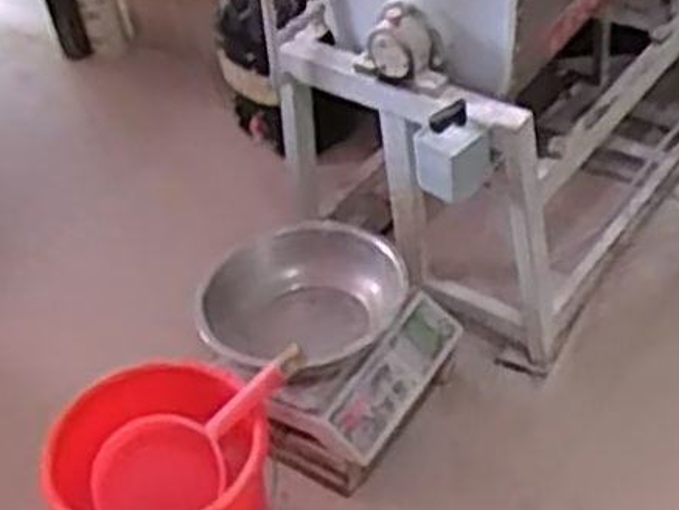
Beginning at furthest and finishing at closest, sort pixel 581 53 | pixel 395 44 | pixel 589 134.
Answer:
1. pixel 581 53
2. pixel 589 134
3. pixel 395 44

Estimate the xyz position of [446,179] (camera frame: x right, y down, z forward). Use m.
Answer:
(0.167, -0.117, 1.807)

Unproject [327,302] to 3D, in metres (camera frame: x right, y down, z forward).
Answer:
(-0.021, 0.081, 1.988)

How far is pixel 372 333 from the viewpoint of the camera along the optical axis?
6.197 feet

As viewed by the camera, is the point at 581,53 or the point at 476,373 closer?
the point at 476,373

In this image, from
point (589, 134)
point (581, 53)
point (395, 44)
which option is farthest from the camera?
point (581, 53)

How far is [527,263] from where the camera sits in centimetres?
196.2

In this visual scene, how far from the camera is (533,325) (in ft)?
6.663

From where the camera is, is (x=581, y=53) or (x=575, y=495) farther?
(x=581, y=53)

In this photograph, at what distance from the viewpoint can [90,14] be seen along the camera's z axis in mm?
2811

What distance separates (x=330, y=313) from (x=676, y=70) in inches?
39.71

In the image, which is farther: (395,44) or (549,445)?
(549,445)

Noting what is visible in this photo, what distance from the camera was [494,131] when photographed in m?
1.785

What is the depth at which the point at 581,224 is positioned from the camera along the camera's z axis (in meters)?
2.472

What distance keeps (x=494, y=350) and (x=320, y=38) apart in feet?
2.072

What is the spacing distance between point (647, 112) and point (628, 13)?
0.301m

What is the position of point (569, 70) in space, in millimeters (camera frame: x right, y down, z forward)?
(525, -421, 2637)

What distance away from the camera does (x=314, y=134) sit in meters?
2.529

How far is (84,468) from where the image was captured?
5.821ft

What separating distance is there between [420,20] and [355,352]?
534mm

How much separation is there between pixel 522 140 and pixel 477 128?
7.2 cm

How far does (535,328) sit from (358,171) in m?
0.571

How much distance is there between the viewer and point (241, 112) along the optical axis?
2.638 m
